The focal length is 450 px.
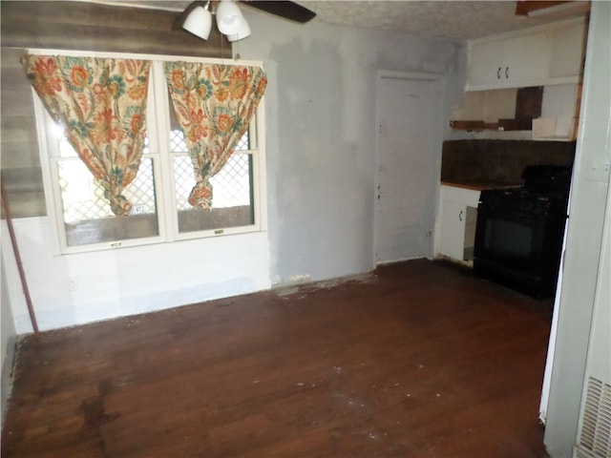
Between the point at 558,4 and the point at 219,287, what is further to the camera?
the point at 219,287

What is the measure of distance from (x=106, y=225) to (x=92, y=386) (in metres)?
1.36

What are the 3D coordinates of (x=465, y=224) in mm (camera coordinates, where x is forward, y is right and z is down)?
(4855, 1737, -47)

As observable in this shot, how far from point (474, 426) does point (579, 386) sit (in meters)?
0.61

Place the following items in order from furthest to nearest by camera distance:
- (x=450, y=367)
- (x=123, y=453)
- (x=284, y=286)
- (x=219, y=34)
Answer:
(x=284, y=286) > (x=219, y=34) > (x=450, y=367) > (x=123, y=453)

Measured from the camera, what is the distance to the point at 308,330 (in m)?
3.46

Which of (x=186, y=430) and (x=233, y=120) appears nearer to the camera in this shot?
(x=186, y=430)

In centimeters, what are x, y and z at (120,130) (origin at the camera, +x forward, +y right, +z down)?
(338, -140, -75)

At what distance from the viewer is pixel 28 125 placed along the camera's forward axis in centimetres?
318

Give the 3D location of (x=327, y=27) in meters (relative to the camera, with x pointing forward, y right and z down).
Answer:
(4.05, 0.20, -1.83)

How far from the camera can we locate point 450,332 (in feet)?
11.2

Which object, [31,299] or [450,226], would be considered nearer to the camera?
[31,299]

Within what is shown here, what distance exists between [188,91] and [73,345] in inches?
83.2

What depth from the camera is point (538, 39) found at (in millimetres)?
4223

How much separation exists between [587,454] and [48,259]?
11.7ft

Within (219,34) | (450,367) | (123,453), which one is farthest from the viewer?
(219,34)

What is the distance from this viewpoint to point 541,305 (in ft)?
12.7

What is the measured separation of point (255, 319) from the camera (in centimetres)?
367

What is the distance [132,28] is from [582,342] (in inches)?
138

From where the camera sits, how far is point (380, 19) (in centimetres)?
390

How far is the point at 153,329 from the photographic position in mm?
3490

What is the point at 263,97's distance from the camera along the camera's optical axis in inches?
154

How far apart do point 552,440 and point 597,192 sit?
1.18 m
